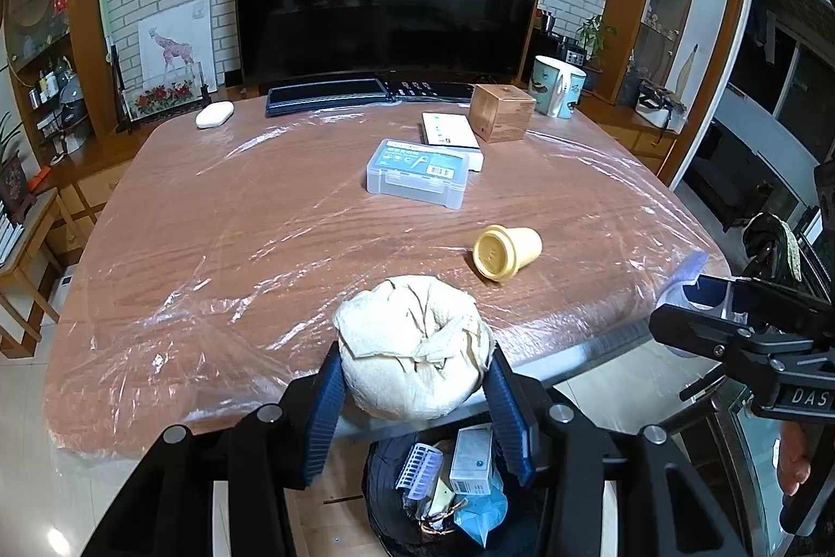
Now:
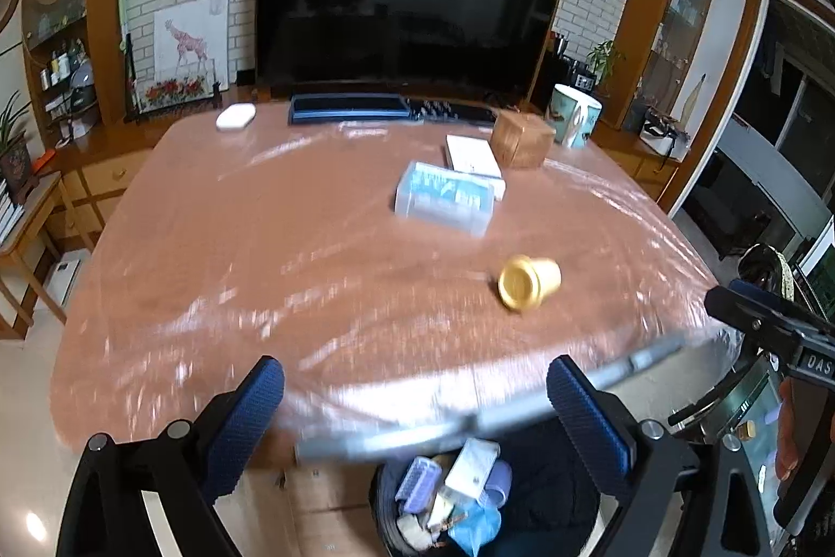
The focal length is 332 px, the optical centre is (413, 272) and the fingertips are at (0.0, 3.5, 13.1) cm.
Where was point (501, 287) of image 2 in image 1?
[476, 258]
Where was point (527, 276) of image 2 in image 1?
[502, 246]
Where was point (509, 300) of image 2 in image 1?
[485, 272]
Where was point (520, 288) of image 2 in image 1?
[495, 258]
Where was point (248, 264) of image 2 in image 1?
[222, 254]
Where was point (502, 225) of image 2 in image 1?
[480, 197]
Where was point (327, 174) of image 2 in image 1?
[301, 160]
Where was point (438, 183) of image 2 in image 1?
[409, 157]
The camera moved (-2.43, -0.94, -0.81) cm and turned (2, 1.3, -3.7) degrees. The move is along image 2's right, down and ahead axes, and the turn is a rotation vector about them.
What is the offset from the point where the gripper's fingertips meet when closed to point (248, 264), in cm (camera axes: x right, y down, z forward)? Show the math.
Match in image 1: (222, 254)
Lens distortion: too large to triangulate
Estimated depth ~ 21.7 cm
Right of the camera ~ -11.8 cm
Down from the camera ~ -0.5 cm
From the fingertips = (right, down, depth) - fingertips = (-11.8, -0.5, 21.7) - (0.0, 3.5, 13.1) = (-11.8, -4.0, 8.6) cm
Between the fingers? no
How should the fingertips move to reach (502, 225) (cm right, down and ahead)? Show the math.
Match in image 1: (480, 197)
Lens distortion: small
Without the rotation = (480, 197) rotated by (-2, -1.3, 3.7) degrees = (476, 214)
Shift in x = 476 - 502 = -26 px
Pixels from centre = 476 - 413 = 63 px
Depth = (focal length * move right - pixels from centre * move ahead) / shift = (332 * (-2.43) - 63 * (-0.81)) / (-26) = (-806.76 - (-51.03)) / (-26) = -755.73 / (-26) = 29.1 cm
Right of the camera ~ 8.1 cm
Down from the camera ~ -4.2 cm
From the fingertips = (right, down, depth) - fingertips = (8.1, -4.2, 29.1) - (0.0, 3.5, 13.1) = (8.1, -7.7, 16.0) cm
Between the fingers? no
